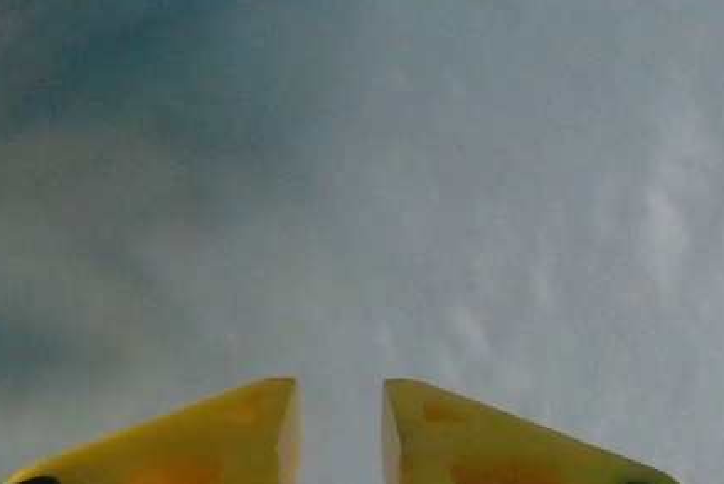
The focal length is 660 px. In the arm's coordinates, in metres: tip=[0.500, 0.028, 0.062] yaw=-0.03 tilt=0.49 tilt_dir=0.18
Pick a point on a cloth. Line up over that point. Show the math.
Cloth: at (467, 105)
Spot straight below the gripper: (241, 277)
Offset right in the picture ≈ 0.050 m
Offset up in the picture ≈ 0.030 m
Picture right, in the arm's axes = (cos(yaw), sin(yaw)) = (cos(-0.03), sin(-0.03)) = (1.000, -0.030)
Picture up, in the arm's axes = (-sin(yaw), cos(yaw)) = (0.030, 1.000)
Move = offset right · picture right + offset up · picture up = 0.050 · (1.000, -0.030) + 0.030 · (0.030, 1.000) = (0.051, 0.028) m
Target = tip + move = (0.500, 0.028) + (0.051, 0.028) = (0.551, 0.056) m
Length of the move = √(0.051² + 0.028²) = 0.058 m
Lined up to begin with (within 0.02 m)? 0.058 ≥ 0.02, so no
